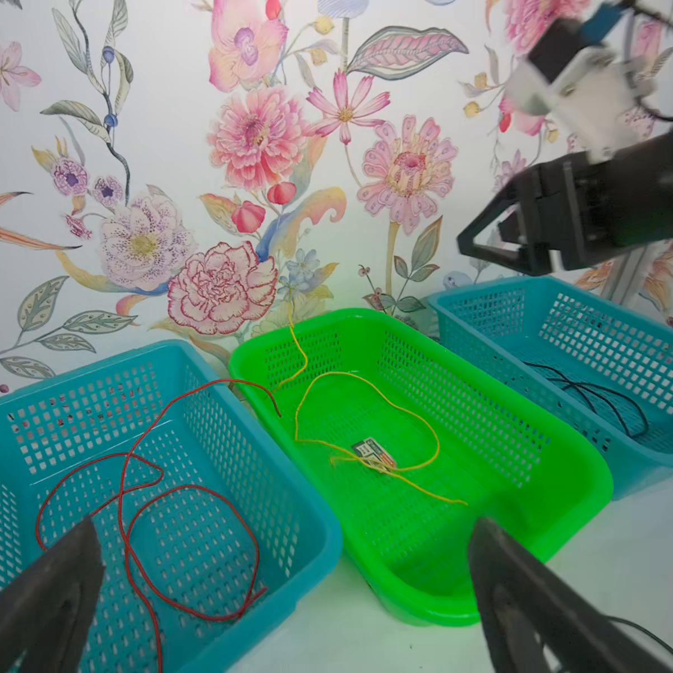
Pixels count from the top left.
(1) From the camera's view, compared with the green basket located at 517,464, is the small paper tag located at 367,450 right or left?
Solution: left
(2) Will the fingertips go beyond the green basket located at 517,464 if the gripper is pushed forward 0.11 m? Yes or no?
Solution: no
